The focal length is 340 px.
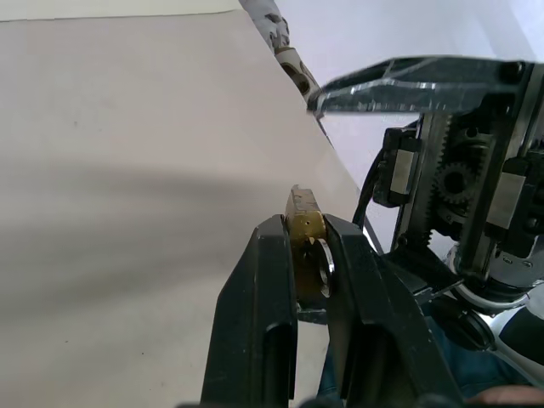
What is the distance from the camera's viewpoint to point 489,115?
0.359ft

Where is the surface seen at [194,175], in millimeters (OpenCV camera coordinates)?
(-68, -26, 298)

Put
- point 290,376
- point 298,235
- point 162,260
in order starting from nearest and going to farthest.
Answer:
point 290,376 < point 298,235 < point 162,260

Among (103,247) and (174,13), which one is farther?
(174,13)

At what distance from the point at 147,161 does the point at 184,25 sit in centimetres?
21.2

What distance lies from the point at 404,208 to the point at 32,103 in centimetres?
22.8

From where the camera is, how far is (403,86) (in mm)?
82

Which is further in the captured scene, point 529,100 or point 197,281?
point 197,281

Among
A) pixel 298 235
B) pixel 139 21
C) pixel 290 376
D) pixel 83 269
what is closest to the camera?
pixel 290 376

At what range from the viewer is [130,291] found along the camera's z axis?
209 millimetres

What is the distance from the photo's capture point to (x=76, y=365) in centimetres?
17.0

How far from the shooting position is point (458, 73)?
93 millimetres

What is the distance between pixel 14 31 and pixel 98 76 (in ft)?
0.180

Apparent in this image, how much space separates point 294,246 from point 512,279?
0.222 metres

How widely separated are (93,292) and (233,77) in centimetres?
32.1

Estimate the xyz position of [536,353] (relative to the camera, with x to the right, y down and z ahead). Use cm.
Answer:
(21.6, 12.1, 26.9)

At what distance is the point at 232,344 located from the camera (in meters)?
0.059

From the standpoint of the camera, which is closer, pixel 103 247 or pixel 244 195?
pixel 103 247

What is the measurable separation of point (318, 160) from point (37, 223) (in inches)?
16.04

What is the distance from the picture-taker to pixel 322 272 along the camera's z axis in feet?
0.267

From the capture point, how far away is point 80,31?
0.262 meters

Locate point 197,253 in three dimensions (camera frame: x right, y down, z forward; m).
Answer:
(-0.058, 0.039, 0.265)

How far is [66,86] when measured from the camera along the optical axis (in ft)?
0.766
